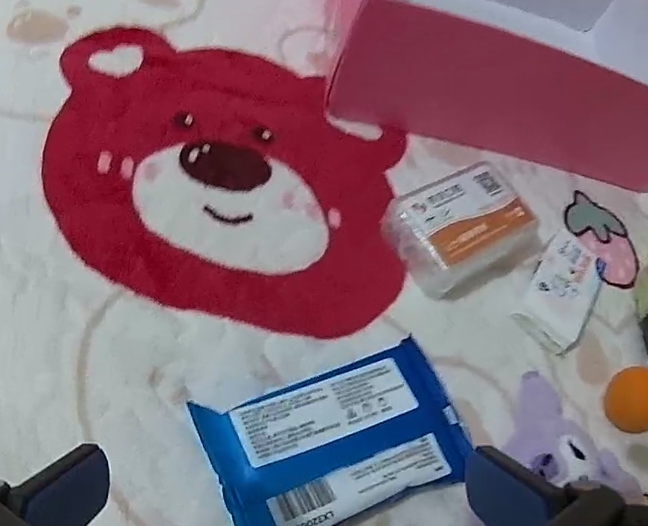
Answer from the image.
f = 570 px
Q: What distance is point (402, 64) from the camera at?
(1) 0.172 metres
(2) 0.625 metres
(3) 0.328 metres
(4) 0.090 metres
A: 3
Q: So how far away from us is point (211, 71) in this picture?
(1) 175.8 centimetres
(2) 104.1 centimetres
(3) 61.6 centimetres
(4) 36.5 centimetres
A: 4
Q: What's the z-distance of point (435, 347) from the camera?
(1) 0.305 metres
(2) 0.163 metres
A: 1
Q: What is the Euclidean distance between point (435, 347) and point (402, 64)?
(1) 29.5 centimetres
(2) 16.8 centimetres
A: 2
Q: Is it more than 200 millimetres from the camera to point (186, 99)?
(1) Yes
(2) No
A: 1
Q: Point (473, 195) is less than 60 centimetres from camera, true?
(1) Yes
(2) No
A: 1
